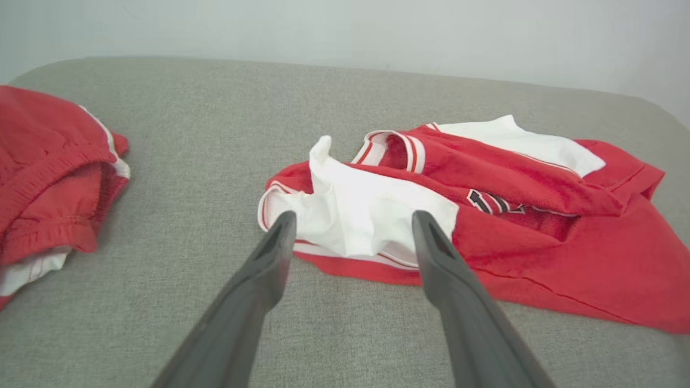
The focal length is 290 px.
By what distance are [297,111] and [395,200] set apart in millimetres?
175

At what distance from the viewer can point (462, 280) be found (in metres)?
0.073

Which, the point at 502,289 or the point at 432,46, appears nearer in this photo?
the point at 502,289

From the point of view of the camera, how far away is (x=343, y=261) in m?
0.208

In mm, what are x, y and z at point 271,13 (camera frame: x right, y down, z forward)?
(-121, -299, 473)

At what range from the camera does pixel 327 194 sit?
180mm

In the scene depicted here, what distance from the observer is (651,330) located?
0.223 meters

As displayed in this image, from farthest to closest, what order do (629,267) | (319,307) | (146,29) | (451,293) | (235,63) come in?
(146,29)
(235,63)
(629,267)
(319,307)
(451,293)

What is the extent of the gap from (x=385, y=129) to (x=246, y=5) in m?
0.347

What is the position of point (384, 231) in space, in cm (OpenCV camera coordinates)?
(2.5, 2.3, 18.3)

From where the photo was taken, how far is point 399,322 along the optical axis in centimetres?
20.0

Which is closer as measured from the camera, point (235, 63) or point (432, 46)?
point (235, 63)

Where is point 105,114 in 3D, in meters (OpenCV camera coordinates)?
(-0.239, -0.079, 0.287)

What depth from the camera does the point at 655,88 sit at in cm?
67.1

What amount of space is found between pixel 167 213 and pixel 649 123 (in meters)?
0.633

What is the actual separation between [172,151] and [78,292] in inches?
5.00

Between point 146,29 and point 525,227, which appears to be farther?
point 146,29

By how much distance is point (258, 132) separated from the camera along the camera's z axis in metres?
0.282

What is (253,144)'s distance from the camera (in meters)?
0.272

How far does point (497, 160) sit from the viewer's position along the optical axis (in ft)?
0.815

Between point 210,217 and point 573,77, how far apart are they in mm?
791

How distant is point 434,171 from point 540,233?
98 mm

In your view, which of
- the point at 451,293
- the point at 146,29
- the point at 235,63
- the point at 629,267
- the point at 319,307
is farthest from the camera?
the point at 146,29
